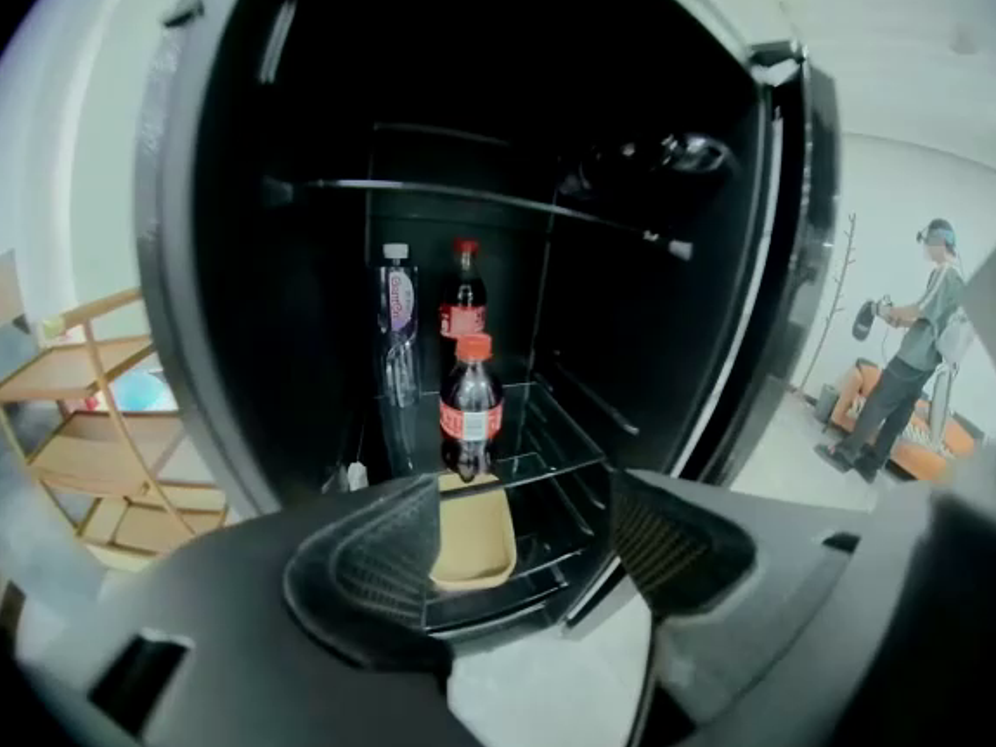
### How distant is the tan tray at (478, 557) from the bottle at (470, 406)?
9.2 in

### Which has more distance from the camera: the tan tray at (478, 557) or the bottle at (470, 406)?
The tan tray is farther.

### Can I get the width of the bottle at (470, 406)?
roughly 2.2 in

